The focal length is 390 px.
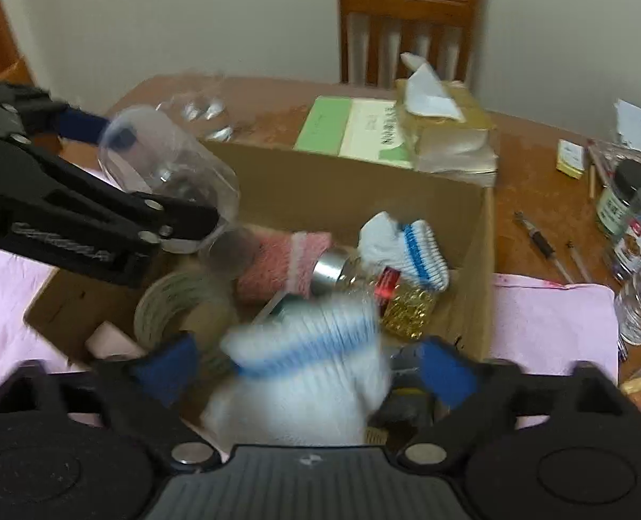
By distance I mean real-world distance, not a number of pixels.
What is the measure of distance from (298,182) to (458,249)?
15.0cm

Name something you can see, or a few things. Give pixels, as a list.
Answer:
- blurred white-and-blue sock (308, 361)

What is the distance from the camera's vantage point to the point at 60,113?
174 millimetres

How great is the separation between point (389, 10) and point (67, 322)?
3.352ft

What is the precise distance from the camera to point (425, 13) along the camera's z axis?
33.88 inches

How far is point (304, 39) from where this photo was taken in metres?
1.091

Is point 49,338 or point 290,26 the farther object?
point 290,26

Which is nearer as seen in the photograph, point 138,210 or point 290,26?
point 138,210

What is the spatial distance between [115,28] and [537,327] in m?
1.670

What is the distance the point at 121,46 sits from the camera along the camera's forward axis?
1.280 meters

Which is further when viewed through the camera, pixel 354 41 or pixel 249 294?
pixel 354 41

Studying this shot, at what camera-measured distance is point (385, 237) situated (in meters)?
0.317

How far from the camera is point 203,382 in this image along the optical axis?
11.49 inches

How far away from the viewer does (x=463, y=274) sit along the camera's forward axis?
1.064ft

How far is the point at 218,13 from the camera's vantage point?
1.085 meters

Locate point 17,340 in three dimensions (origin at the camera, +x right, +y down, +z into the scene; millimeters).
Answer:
(-320, 88, 322)

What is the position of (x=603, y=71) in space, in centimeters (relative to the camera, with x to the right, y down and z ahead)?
(81.5, -52.9, 81.7)

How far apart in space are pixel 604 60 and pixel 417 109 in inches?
36.01
